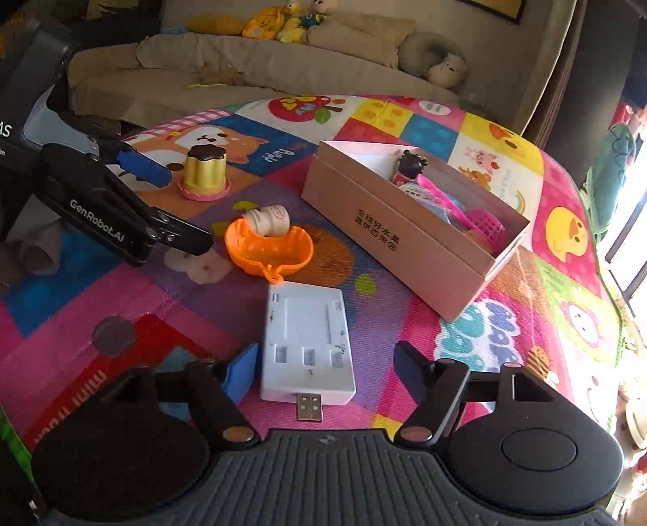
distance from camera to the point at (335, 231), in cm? That's 28.8 cm.
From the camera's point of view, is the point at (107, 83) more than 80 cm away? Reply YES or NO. YES.
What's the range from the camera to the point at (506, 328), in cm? Approximately 24.9 cm.
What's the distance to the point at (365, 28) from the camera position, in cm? Looks like 105.6 cm.
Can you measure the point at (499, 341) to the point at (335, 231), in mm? Close to 185 mm.
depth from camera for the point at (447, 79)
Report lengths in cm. Somewhere near 103.1 cm.
